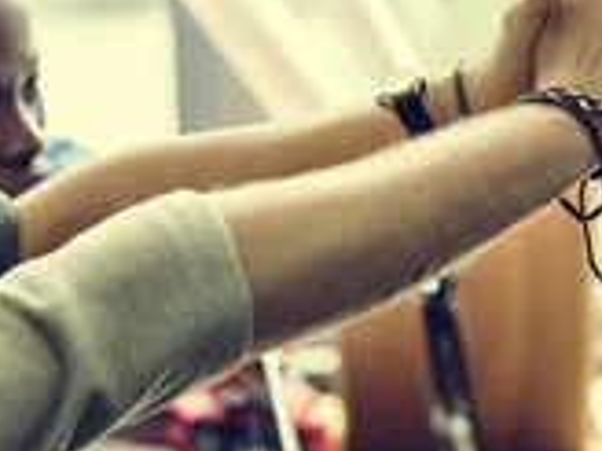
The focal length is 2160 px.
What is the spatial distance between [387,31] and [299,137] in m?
0.60

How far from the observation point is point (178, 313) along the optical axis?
105 centimetres

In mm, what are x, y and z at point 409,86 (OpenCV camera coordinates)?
(73, -94, 1468)

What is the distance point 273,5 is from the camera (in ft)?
6.45

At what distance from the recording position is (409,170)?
116 cm

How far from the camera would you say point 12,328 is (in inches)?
40.2

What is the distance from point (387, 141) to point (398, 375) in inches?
29.3

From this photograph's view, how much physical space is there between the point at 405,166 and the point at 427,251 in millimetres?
50

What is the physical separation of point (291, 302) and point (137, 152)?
456mm

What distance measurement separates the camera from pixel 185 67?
2412 millimetres

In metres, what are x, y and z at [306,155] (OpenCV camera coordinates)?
(0.00, -0.05, 1.47)

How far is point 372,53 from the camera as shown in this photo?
2062 mm

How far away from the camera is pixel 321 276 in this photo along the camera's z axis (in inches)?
43.1

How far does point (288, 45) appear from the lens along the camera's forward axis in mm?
1949

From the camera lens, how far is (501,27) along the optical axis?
1.44 meters

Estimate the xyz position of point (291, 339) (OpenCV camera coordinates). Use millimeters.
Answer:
(-4, 58, 1122)

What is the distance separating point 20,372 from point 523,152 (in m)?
0.36
